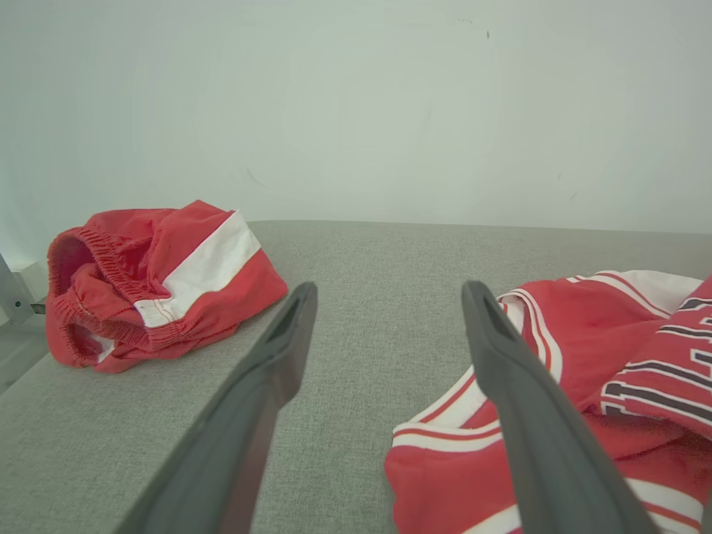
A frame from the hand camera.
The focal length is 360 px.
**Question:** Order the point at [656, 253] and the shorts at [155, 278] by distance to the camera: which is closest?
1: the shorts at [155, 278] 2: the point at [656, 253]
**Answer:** 1

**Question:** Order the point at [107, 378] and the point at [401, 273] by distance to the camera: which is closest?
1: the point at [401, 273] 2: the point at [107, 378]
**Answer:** 2

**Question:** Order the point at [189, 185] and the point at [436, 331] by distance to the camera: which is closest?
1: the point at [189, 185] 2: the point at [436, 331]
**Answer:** 2

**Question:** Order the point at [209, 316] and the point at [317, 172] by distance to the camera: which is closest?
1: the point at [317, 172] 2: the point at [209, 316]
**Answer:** 2

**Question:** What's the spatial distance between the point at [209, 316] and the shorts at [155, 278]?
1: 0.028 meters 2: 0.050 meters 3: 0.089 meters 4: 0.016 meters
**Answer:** 2

